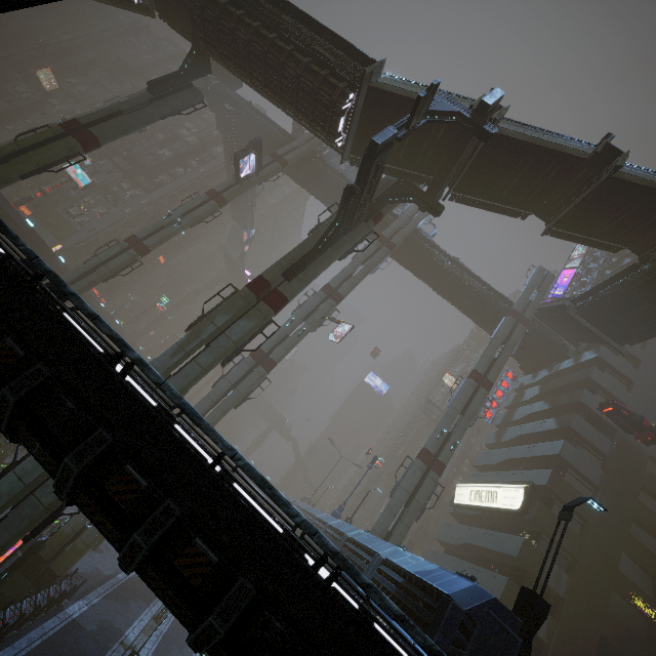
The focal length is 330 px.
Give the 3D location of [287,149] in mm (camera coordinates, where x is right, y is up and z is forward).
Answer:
(-4656, 20569, 37719)

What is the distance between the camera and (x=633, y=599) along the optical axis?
23359 mm

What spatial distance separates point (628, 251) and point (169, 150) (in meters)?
72.7

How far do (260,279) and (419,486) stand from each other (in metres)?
19.3

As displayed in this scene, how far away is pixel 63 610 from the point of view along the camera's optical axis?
62.8 ft

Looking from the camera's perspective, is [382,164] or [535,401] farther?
[535,401]

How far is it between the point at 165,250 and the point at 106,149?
18753 millimetres

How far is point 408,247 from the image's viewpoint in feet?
128

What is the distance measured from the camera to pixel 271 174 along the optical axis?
3591 centimetres

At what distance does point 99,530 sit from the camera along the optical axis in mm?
4641

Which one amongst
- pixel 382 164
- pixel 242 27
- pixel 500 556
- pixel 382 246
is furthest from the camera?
pixel 382 246

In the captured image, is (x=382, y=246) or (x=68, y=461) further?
(x=382, y=246)

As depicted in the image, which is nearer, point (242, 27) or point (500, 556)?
point (242, 27)

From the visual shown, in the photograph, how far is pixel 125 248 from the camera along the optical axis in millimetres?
28469

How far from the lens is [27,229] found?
33500 millimetres

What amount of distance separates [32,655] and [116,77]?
87.3 m

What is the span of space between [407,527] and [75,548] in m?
21.2

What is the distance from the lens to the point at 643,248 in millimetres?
22625

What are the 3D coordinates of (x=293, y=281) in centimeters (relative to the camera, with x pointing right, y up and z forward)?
(-186, 252, 1775)

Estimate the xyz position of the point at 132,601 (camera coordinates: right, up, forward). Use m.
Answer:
(-15.05, -21.05, 25.28)

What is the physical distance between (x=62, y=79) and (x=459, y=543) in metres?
97.5

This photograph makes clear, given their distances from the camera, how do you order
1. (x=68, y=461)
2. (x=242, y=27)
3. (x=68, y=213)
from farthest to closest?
1. (x=68, y=213)
2. (x=242, y=27)
3. (x=68, y=461)

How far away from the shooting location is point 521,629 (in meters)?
9.23
